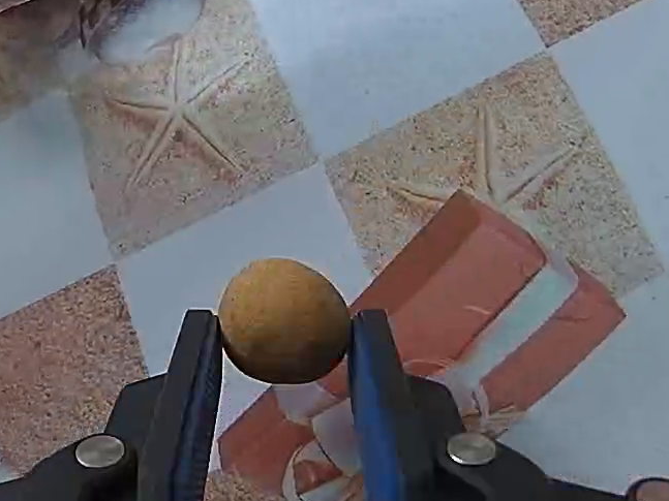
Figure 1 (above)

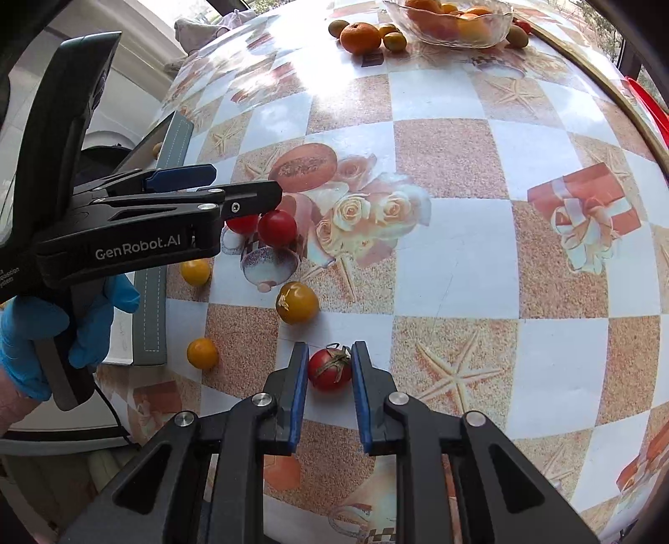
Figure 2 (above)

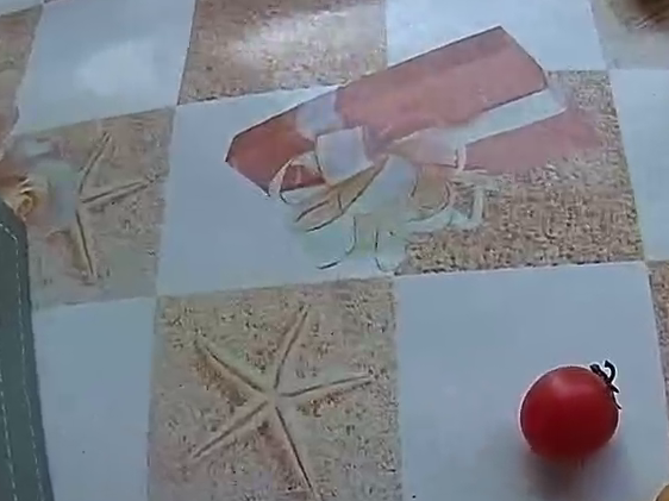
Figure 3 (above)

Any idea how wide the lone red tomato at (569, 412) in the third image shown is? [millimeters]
23

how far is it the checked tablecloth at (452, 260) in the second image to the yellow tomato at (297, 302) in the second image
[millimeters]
81

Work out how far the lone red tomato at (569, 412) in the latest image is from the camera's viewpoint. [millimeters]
161

